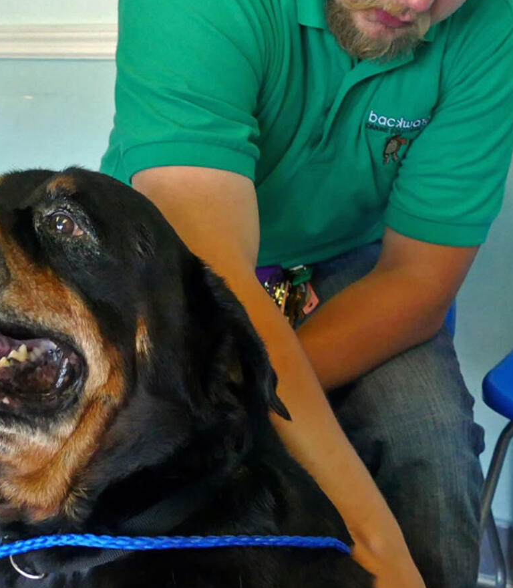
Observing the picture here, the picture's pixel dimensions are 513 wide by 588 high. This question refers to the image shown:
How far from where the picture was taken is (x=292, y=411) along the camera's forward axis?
1345 mm

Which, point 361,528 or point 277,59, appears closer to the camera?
point 361,528

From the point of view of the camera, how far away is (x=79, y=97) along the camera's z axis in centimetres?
262

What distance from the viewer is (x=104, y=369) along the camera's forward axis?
1.18 metres

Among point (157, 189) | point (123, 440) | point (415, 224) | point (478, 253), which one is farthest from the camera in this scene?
point (478, 253)

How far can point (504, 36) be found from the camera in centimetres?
171

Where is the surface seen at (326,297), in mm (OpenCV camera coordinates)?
(132, 6, 1840)

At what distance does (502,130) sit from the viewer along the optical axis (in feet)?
5.71

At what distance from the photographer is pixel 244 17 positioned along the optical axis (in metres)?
1.51

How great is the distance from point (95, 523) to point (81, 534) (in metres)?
0.03

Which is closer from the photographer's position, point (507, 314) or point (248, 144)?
point (248, 144)

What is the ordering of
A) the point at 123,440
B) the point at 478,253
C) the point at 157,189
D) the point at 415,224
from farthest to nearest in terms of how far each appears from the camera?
the point at 478,253 > the point at 415,224 > the point at 157,189 > the point at 123,440

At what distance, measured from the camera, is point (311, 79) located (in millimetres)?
1642

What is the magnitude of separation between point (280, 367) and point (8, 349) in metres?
0.38

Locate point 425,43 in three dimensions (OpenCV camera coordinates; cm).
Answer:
(29, -43, 166)

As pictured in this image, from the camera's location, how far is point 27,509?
49.1 inches

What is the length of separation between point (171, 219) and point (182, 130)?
132 mm

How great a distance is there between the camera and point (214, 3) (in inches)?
58.5

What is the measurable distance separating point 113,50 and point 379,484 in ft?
4.57

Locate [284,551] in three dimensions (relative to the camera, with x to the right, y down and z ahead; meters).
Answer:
(0.03, 0.31, 1.16)

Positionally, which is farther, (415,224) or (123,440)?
(415,224)

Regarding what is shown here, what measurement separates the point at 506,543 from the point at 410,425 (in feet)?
3.18

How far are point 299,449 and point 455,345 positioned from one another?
1162 millimetres
